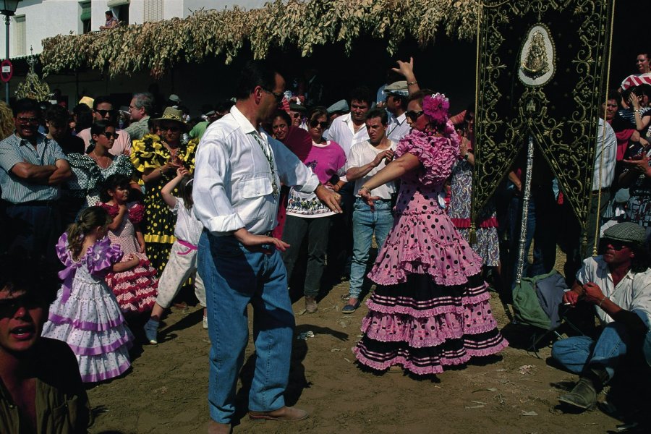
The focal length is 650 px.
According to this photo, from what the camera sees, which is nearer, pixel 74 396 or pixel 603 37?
pixel 74 396

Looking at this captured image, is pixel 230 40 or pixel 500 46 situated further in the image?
pixel 230 40

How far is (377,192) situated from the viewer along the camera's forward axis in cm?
692

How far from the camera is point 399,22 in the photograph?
9.10 metres

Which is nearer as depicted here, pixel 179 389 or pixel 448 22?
pixel 179 389

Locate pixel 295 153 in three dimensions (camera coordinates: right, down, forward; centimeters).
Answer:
(-24, -51, 529)

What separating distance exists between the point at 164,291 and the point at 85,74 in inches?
584

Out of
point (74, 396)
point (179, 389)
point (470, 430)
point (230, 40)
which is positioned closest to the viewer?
point (74, 396)

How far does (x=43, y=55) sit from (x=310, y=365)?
1344cm

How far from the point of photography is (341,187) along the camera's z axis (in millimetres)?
7293

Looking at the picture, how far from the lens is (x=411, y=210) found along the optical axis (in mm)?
5230

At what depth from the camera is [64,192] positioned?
269 inches

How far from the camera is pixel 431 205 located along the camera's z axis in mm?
5234

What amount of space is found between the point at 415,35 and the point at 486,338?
5129mm

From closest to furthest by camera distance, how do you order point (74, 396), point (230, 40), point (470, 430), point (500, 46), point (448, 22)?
1. point (74, 396)
2. point (470, 430)
3. point (500, 46)
4. point (448, 22)
5. point (230, 40)

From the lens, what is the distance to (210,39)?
11586mm

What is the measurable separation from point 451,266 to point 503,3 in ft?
8.64

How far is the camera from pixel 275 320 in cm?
427

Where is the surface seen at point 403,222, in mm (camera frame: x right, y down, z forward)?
(624, 44, 5250)

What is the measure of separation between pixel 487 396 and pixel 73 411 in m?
3.05

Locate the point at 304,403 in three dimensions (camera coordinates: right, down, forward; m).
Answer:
(-0.15, 1.34, 4.70)

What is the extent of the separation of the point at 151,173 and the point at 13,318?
466 centimetres

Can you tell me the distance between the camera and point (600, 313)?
5.03 metres
